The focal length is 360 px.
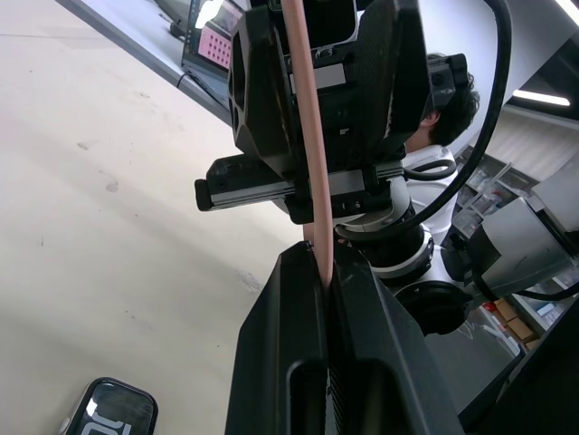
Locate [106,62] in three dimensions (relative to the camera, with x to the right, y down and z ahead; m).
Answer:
(-0.259, -0.221, 0.506)

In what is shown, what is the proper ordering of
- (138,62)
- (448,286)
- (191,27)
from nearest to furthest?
(448,286), (138,62), (191,27)

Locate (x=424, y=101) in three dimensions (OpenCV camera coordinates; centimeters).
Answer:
(3.1, -2.6, 7.8)

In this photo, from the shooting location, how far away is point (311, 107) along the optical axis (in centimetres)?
6.3

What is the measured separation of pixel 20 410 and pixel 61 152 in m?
0.20

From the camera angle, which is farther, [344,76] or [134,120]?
[134,120]

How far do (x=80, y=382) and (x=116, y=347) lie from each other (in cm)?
2.6

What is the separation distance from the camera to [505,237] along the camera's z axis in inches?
10.72

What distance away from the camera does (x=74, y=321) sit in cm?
17.9

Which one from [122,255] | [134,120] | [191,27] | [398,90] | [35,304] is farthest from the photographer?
[191,27]

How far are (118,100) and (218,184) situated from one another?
0.37 meters

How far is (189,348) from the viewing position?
212 millimetres

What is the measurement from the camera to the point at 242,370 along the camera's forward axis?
61mm

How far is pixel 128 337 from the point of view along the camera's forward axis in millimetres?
191

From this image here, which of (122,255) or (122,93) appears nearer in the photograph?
(122,255)

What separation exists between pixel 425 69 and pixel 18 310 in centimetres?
19.6

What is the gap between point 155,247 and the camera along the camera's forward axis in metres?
0.26

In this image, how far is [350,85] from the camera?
4.94 inches

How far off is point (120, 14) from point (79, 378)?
1.09 m

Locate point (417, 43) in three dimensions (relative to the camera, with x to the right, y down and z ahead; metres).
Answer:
(0.026, -0.035, 0.070)

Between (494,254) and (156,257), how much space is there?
0.26m

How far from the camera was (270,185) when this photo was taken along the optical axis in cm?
13.6

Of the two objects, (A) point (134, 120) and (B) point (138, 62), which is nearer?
(A) point (134, 120)
